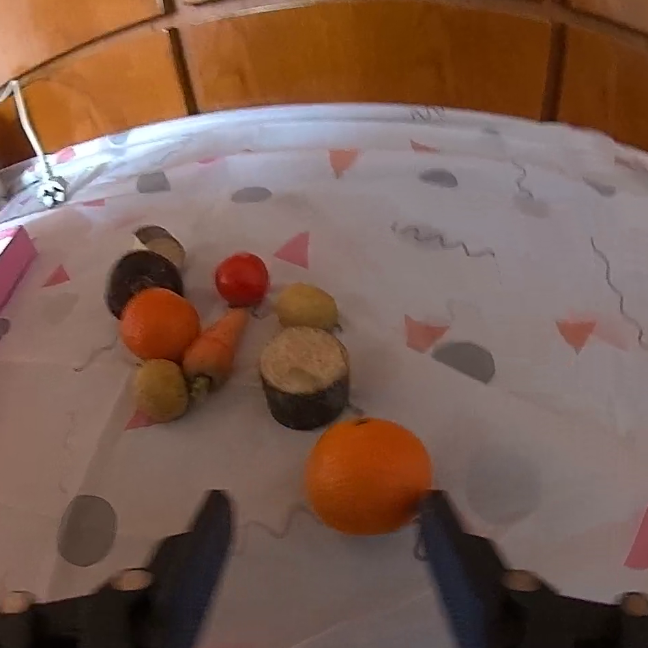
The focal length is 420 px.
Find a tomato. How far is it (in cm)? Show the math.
Position in the image: (241, 278)
Edge pixels: (215, 279), (269, 279)
Apparent size = 269 - 215 = 54 px
Physical size ≈ 2.9 cm
Depth = focal length × physical size / apparent size = 420 × 2.9 / 54 = 22.6 cm
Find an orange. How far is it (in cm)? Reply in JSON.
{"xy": [366, 472], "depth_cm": 11.4}
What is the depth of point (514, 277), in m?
0.215
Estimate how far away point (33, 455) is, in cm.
16.6
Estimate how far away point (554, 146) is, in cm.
31.6
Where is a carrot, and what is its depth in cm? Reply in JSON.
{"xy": [207, 361], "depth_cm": 17.4}
